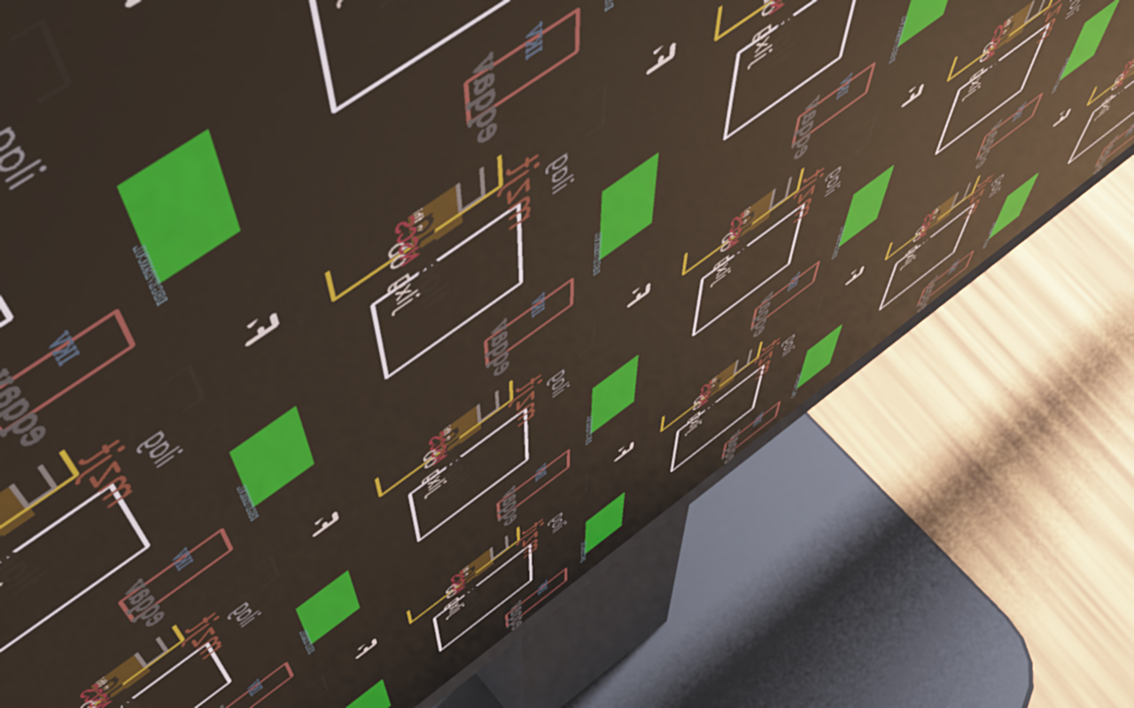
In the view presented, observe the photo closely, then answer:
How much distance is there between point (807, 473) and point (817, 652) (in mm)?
59

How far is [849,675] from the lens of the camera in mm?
504

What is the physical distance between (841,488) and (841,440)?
0.024m

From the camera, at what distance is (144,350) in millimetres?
182

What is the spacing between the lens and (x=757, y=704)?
0.500 metres

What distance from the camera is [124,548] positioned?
0.212 metres

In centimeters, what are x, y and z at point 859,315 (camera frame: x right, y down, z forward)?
(6.4, -0.8, 36.6)

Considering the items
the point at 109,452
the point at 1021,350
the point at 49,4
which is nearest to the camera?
the point at 49,4

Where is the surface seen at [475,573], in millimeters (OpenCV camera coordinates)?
(-17, 41, 316)

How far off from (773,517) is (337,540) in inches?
11.35

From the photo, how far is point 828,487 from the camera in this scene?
532 millimetres

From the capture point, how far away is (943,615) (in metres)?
0.513

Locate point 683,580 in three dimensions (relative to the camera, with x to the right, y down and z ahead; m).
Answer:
(0.036, 0.070, 0.518)

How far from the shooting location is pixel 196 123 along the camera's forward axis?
6.24 inches

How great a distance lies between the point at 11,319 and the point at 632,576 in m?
0.296

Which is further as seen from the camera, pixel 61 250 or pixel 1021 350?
pixel 1021 350

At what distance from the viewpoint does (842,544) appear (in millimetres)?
523

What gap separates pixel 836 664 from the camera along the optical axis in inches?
19.91

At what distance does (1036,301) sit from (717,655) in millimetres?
173

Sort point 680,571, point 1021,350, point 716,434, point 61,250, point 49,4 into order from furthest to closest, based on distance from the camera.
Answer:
point 1021,350, point 680,571, point 716,434, point 61,250, point 49,4

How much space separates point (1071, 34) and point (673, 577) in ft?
0.685

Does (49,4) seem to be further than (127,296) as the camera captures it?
No
